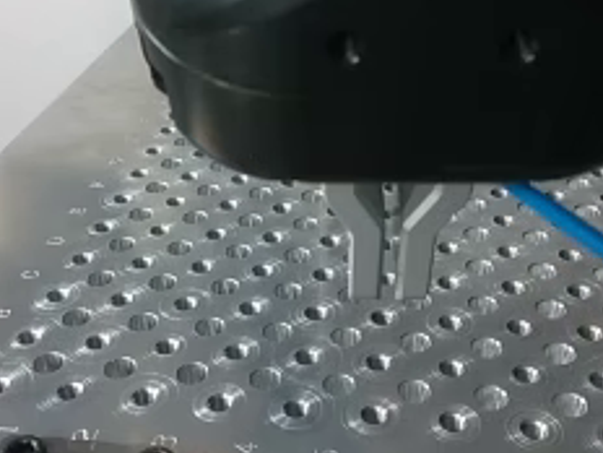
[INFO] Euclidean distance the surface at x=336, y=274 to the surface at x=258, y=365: 0.049 m.
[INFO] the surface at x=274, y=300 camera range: 0.242 m.
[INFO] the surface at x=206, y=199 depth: 0.296 m.
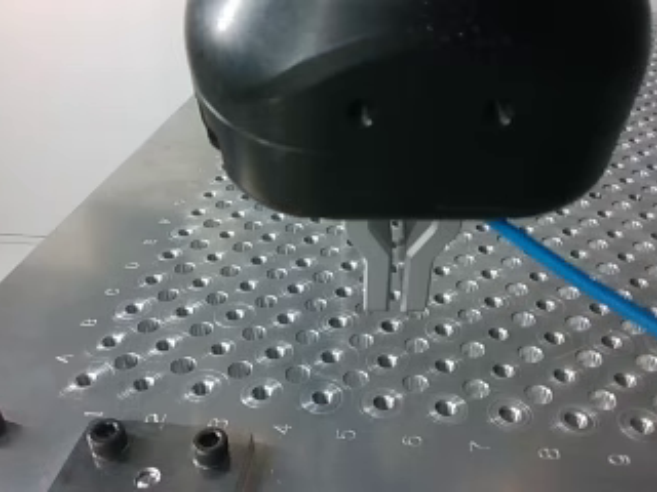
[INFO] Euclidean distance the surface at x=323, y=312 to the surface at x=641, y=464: 0.119 m.
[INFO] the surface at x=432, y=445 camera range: 0.185 m.
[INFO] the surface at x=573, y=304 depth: 0.243 m.
